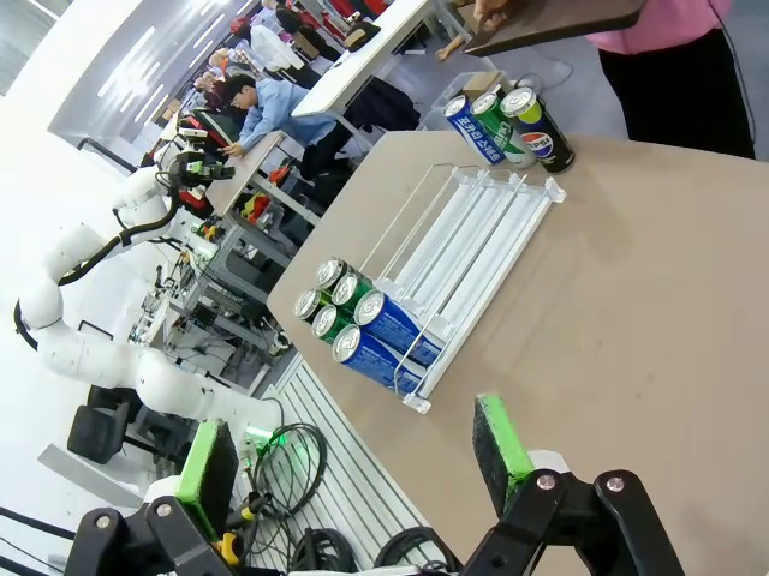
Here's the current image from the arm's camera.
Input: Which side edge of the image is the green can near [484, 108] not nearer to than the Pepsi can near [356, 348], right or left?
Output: Left
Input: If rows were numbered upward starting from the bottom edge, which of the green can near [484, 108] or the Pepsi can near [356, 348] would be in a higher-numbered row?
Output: The green can
